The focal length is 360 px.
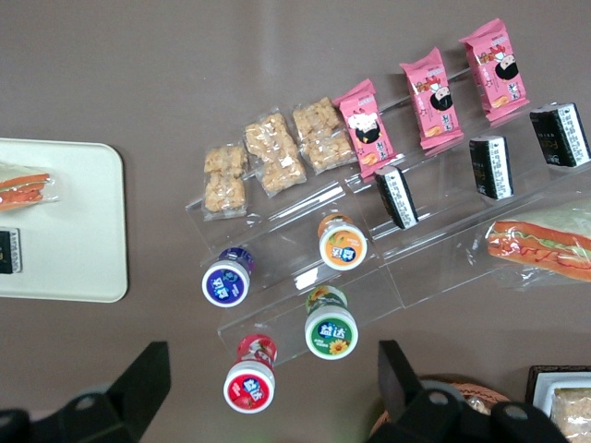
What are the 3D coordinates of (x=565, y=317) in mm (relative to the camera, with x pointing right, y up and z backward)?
(462, -167, -612)

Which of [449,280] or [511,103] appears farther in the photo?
[449,280]

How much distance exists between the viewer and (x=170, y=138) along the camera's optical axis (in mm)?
559

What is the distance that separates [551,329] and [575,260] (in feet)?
1.180

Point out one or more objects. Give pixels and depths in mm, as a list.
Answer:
- red-lidded bottle (250,382): 381 mm

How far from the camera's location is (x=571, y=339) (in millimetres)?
619

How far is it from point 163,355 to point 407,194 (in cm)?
35.8

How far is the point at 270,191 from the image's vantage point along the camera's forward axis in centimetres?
52.4

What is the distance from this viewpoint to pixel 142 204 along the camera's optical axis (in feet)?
1.902

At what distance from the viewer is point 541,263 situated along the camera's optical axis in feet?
1.225

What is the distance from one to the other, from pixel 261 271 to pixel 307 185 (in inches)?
6.39

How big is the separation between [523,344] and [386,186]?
0.435 meters

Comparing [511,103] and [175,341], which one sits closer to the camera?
[511,103]

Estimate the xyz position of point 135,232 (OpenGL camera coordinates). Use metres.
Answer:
(-0.273, -0.017, -0.589)

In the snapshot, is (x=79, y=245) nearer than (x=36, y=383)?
Yes

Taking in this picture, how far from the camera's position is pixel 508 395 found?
2.106 feet

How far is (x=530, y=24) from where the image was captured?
0.519 metres

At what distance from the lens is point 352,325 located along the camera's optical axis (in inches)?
14.46
